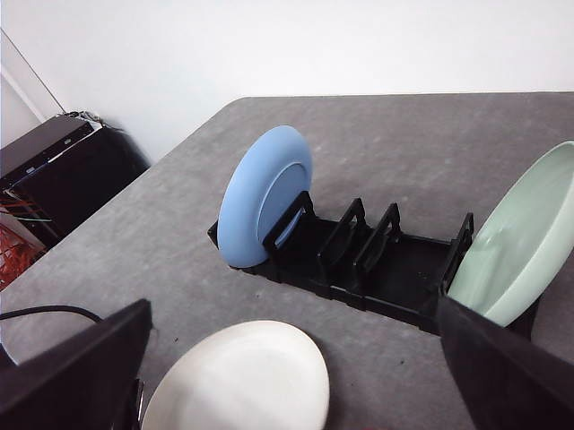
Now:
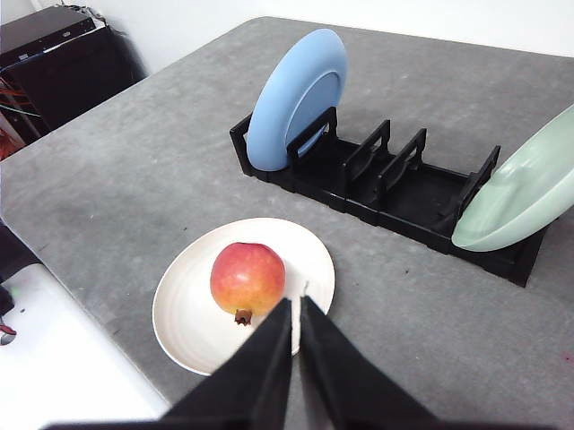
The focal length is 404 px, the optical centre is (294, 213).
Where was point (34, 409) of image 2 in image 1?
out of view
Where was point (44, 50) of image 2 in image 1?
[48, 160]
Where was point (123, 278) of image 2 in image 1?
hidden
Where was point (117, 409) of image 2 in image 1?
out of view
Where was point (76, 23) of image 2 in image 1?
[75, 130]
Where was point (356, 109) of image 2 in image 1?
[334, 181]
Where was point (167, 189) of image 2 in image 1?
[158, 297]
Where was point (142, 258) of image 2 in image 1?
hidden
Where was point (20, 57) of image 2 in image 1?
[27, 171]
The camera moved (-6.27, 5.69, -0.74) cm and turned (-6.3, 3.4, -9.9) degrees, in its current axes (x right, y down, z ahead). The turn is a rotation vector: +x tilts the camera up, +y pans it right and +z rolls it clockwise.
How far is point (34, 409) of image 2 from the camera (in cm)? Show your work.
Match in image 1: out of view, so can't triangulate
Estimated depth ≈ 40.8 cm
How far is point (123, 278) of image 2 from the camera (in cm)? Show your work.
Match in image 1: hidden, so can't triangulate
Estimated depth ≈ 51.3 cm
